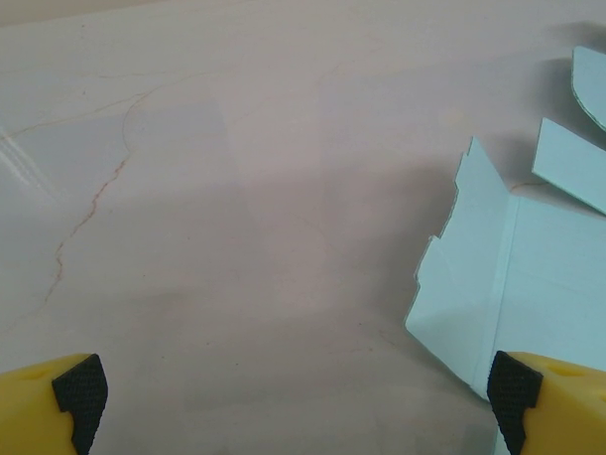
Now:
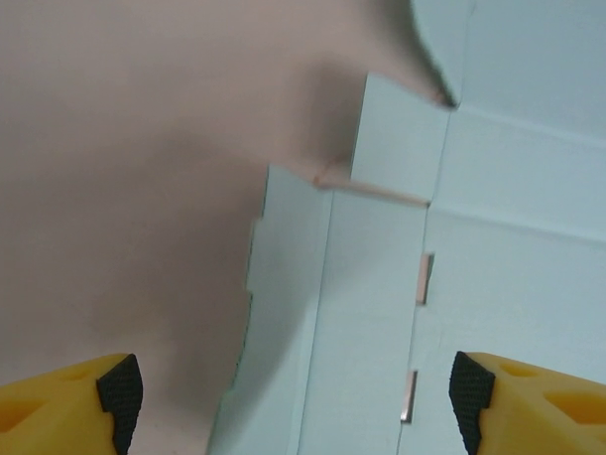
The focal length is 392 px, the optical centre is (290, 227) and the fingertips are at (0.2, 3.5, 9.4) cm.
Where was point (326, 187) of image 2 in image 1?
[514, 193]
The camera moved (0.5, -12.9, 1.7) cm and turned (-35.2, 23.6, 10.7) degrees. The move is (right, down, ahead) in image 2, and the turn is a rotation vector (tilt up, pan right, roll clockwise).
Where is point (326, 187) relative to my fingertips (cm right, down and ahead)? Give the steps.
In image 1: (514, 193)
Lens distortion: small
Without the rotation = (514, 193) rotated by (35.2, -23.6, -10.7) degrees = (328, -113)
Parallax in y = -113 - 187 = -300 px
Pixels from centre = -113 - 227 = -340 px
Depth = (focal length · move down - pixels from centre · move ahead) / parallax = (392 · (-12.9) - (-340) · 1.7) / (-300) = (-5056.8 - (-578)) / (-300) = -4478.8 / (-300) = 14.9 cm
Right of the camera = (x - centre x) · depth / focal length = (326 - 290) · 14.9 / 392 = 1.4 cm
Down from the camera = (y - centre y) · depth / focal length = (187 - 227) · 14.9 / 392 = -1.5 cm
From the fingertips = (right, down, depth) - fingertips = (1.4, -1.5, 14.9) - (0.2, 3.5, 9.4) = (1.2, -5.0, 5.5) cm
Between the fingers? no
